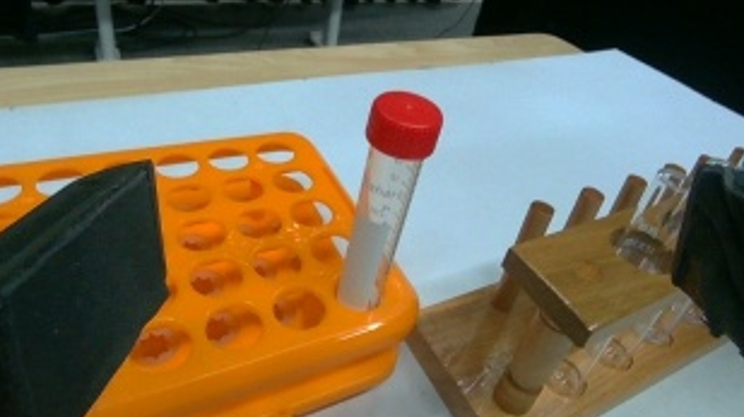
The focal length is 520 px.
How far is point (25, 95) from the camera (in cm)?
36.5
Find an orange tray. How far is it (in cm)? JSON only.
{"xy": [254, 350], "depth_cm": 16.1}
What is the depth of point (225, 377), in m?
0.154
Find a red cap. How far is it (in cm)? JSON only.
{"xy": [405, 119], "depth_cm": 14.3}
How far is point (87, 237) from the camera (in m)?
0.064
